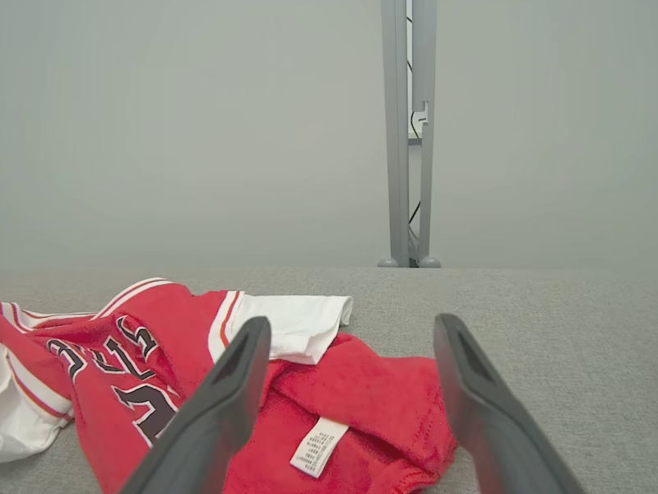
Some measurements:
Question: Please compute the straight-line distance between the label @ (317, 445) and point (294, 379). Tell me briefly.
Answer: Just about 0.053 meters.

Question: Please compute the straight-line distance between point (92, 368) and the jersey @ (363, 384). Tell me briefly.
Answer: Just about 0.167 meters.

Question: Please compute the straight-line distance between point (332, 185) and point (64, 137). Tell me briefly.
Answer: Just about 0.482 meters.

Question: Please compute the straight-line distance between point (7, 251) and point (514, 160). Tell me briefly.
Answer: Just about 1.012 meters.

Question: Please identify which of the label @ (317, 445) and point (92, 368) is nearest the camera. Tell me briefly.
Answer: The label @ (317, 445), by the look of it.

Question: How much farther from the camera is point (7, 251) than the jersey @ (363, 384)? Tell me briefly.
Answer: Roughly 0.668 meters farther from the camera.

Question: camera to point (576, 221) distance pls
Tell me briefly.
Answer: Approximately 0.641 meters.

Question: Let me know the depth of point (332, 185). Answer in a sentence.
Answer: That's 0.698 meters.

